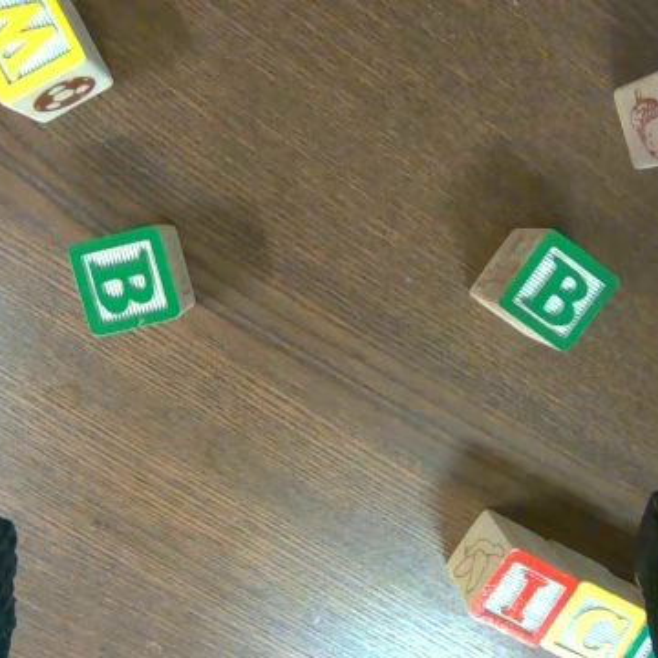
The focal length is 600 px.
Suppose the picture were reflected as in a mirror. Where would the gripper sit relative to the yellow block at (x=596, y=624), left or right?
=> right
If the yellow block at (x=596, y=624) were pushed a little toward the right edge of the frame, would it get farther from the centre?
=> yes
